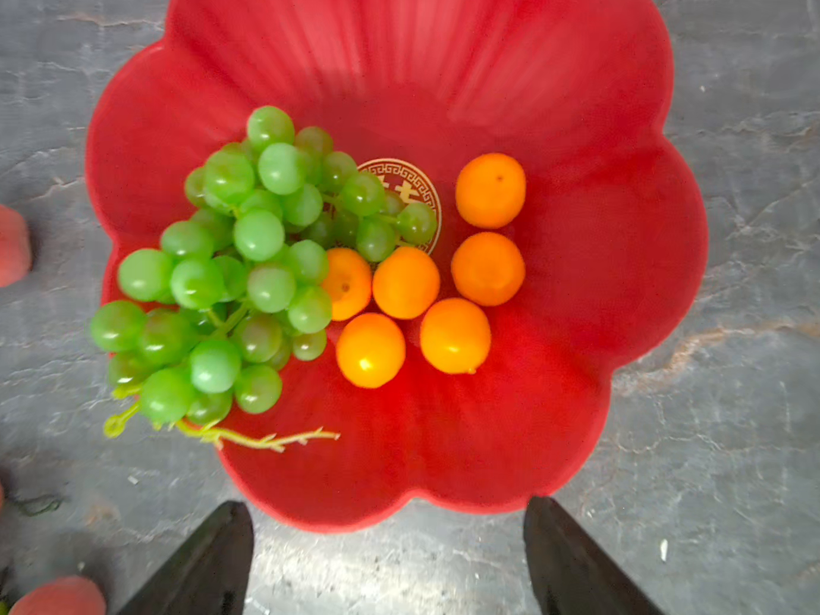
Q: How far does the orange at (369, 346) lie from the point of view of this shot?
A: I'd estimate 18.2 centimeters.
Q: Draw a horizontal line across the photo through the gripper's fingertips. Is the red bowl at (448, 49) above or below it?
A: The red bowl at (448, 49) appears above the gripper's fingertips in the photo.
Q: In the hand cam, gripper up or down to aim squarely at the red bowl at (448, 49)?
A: Move the hand up.
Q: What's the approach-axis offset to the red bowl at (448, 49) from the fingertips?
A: Still 16.5 centimeters.
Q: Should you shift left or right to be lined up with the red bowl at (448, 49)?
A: My answer: right.
